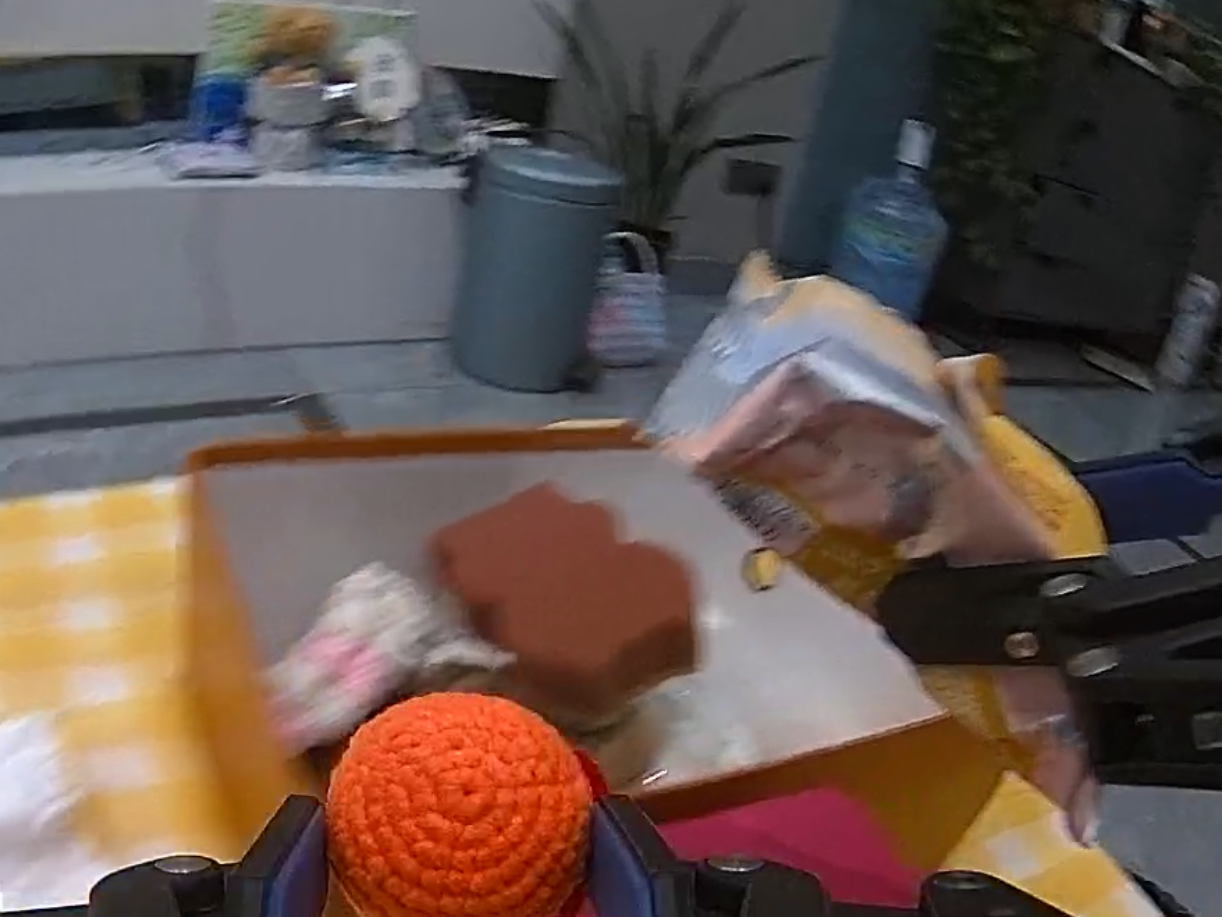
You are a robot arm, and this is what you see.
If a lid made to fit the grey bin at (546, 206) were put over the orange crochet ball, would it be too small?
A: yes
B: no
B
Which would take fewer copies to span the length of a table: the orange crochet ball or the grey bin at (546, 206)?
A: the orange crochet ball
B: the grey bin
B
